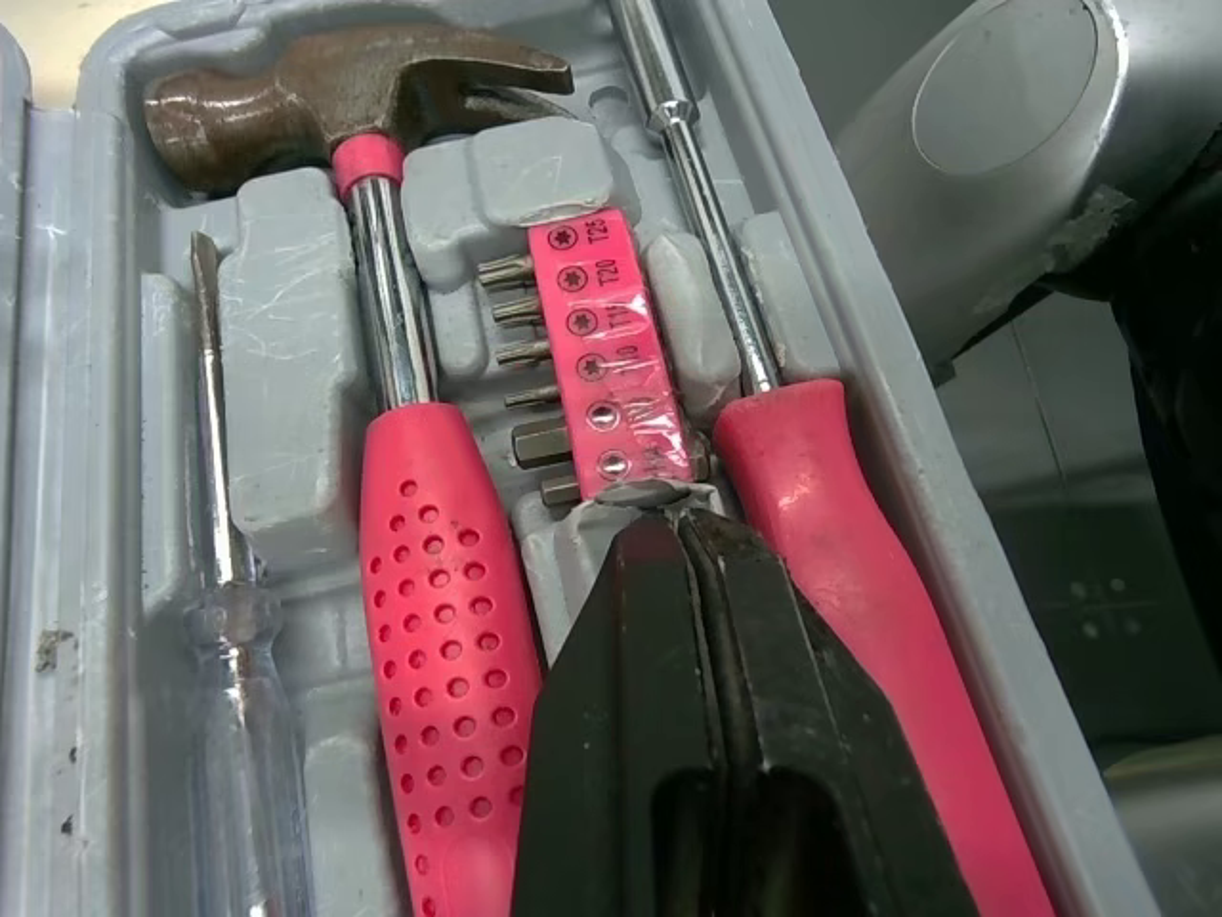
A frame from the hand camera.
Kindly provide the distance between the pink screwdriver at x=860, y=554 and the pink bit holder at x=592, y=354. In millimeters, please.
43

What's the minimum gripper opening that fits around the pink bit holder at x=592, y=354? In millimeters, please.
15

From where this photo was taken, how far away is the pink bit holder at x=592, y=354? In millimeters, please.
103

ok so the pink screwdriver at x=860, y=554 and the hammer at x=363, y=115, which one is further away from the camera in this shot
hammer

